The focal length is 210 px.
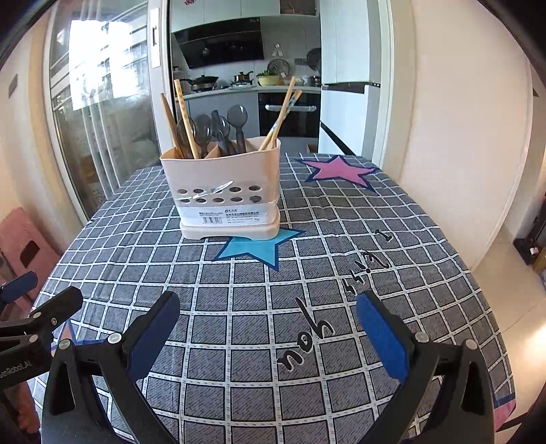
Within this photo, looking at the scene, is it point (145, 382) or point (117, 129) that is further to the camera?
point (117, 129)

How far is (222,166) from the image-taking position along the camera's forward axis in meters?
0.235

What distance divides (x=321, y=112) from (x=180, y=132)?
4.252ft

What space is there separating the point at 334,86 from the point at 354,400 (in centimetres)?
120.9

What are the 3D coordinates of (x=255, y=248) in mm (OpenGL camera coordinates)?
(-17, -20, -294)

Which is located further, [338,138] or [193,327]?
[338,138]

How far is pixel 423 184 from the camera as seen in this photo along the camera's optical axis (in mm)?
427

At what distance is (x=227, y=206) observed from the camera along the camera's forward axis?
0.274 meters

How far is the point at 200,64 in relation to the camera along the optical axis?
1732 mm

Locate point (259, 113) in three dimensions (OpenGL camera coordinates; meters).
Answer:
(-0.073, 1.118, -1.734)

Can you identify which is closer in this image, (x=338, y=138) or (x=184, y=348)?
(x=184, y=348)

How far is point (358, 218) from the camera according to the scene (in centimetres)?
33.9

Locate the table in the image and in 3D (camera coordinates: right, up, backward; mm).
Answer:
(375, 266), at (144, -44, -250)

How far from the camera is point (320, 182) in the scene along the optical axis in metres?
0.450

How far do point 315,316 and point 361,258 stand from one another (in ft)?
0.358

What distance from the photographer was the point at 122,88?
0.449 m

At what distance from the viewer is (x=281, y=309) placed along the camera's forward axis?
0.709ft

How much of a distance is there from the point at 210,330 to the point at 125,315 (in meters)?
0.117
